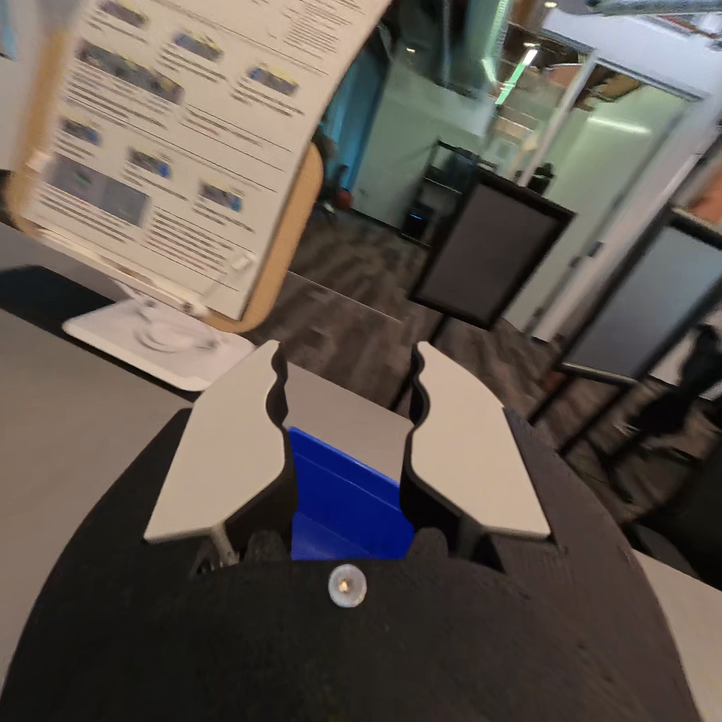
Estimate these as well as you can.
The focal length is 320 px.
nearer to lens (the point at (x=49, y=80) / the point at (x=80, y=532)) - The point at (x=80, y=532).
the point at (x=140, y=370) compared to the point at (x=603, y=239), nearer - The point at (x=140, y=370).
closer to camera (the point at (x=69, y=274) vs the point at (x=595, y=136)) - The point at (x=69, y=274).
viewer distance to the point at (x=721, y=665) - 44.8 cm.
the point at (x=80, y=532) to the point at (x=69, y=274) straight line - 68.6 cm.
